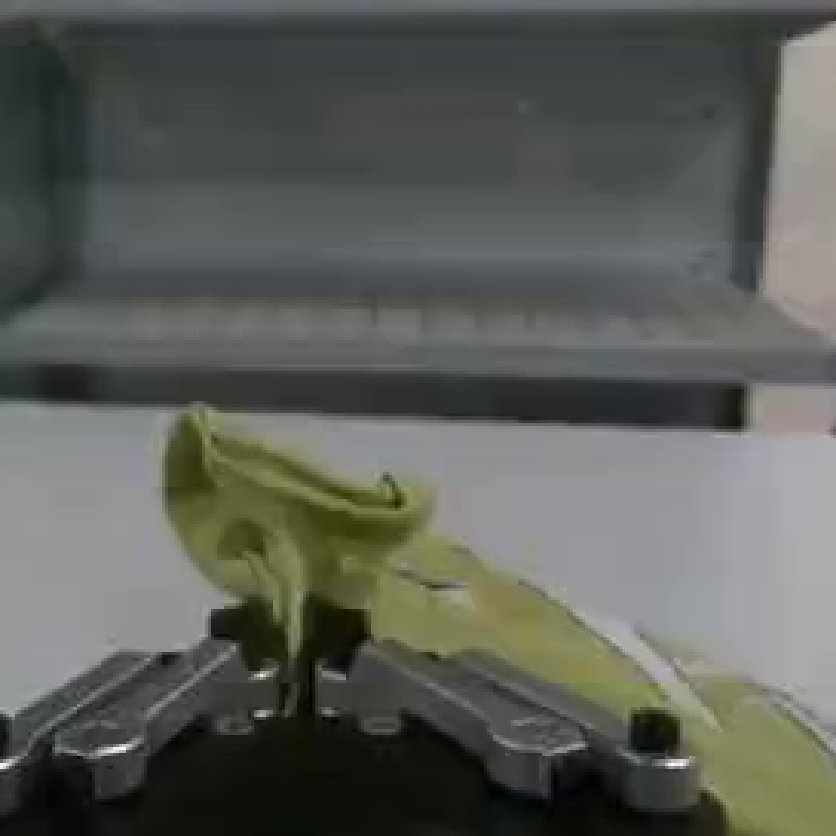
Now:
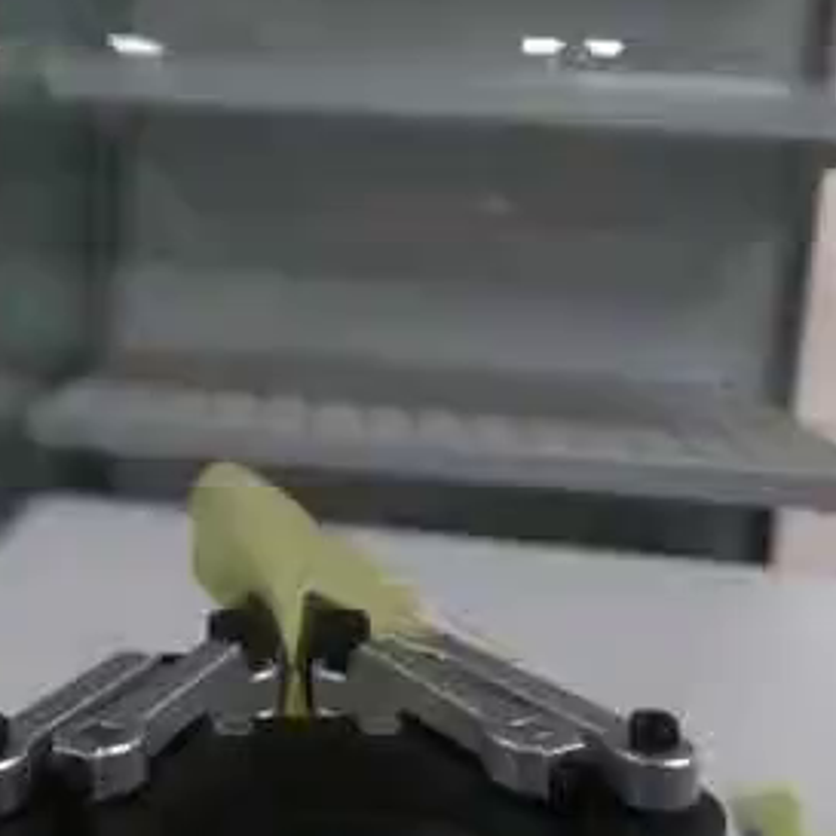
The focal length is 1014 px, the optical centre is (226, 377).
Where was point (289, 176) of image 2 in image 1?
[245, 85]
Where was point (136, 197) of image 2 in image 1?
[95, 117]
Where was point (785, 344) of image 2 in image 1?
[749, 223]
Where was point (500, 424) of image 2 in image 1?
[457, 318]
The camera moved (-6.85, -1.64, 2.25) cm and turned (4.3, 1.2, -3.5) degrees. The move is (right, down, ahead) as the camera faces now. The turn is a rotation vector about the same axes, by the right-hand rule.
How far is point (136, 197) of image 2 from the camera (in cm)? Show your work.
In image 1: (95, 117)
Lens distortion: small
With the camera's turn undone = (95, 117) rotated by (-4.3, -1.2, 3.5) degrees = (89, 188)
Disparity in x = 89 − 136 = -47 px
Pixels from centre = 89 − 226 = -137 px
Depth = (focal length × move right − pixels from centre × move ahead) ÷ disparity = (1014 × (-6.85) − (-137) × 2.25) ÷ (-47) = (-6945.9 − (-308.25)) ÷ (-47) = -6637.65 ÷ (-47) = 141.2 cm
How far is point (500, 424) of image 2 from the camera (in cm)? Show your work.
In image 1: (457, 318)
Lens distortion: small
With the camera's turn undone = (457, 318) rotated by (-4.3, -1.2, 3.5) degrees = (435, 408)
Disparity in x = 435 − 500 = -65 px
Pixels from centre = 435 − 226 = 209 px
Depth = (focal length × move right − pixels from centre × move ahead) ÷ disparity = (1014 × (-6.85) − 209 × 2.25) ÷ (-65) = (-6945.9 − 470.25) ÷ (-65) = -7416.15 ÷ (-65) = 114.1 cm
